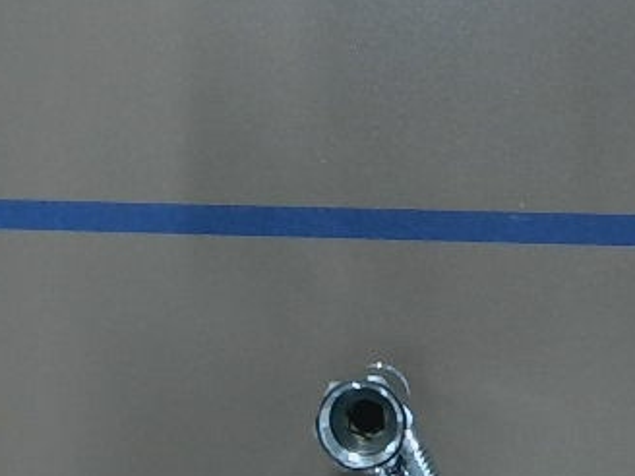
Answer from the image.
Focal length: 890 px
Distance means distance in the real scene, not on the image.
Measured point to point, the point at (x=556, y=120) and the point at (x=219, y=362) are 13.6 centimetres apart.
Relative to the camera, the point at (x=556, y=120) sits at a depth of 28.6 centimetres.
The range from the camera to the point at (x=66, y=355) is 30.7 centimetres.
